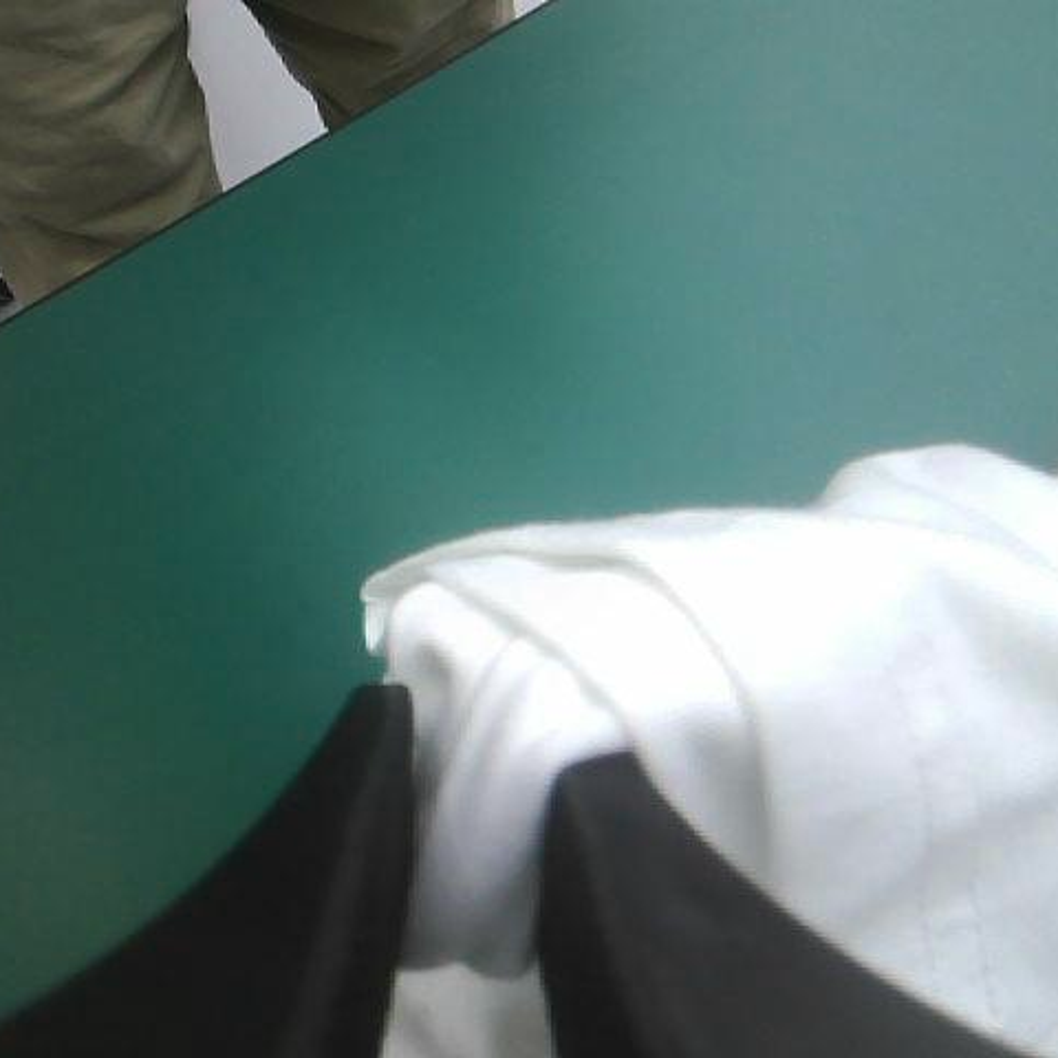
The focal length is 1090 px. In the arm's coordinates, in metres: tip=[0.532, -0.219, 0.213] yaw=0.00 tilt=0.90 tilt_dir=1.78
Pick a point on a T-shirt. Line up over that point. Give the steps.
T-shirt: pixel (695, 660)
Spot straight below the gripper: (479, 760)
Error right in the picture ≈ 0.025 m
Error up in the picture ≈ 0.004 m
Picture right, in the arm's axes = (cos(yaw), sin(yaw)) = (cos(0.00), sin(0.00)) = (1.000, 0.000)
Picture up, in the arm's axes = (-sin(yaw), cos(yaw)) = (0.000, 1.000)
Move = error right × picture right + error up × picture up = 0.025 × (1.000, 0.000) + 0.004 × (0.000, 1.000) = (0.025, 0.004) m
Target = tip + move = (0.532, -0.219) + (0.025, 0.004) = (0.557, -0.215) m
Length of the move = √(0.025² + 0.004²) = 0.025 m
Lined up already (within 0.02 m)? 0.025 ≥ 0.02, so no
